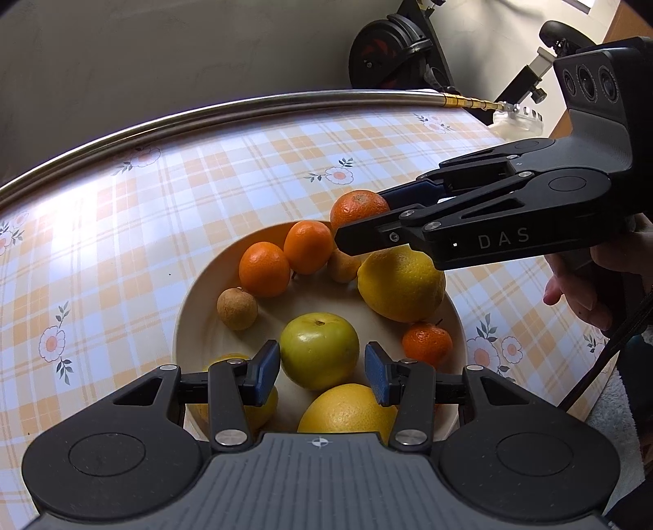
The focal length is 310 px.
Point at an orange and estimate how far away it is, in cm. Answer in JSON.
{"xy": [264, 269], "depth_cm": 20.0}
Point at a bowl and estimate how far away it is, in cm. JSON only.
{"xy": [203, 337], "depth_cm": 18.4}
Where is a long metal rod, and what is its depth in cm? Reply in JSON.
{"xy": [350, 98], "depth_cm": 40.1}
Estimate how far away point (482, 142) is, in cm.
43.4
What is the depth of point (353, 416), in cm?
12.8
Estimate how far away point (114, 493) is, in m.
0.036
